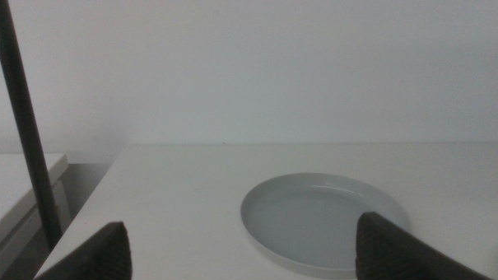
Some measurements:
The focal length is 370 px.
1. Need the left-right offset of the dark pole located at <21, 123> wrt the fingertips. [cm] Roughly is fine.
23 to the left
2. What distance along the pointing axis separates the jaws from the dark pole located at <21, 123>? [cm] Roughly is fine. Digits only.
28
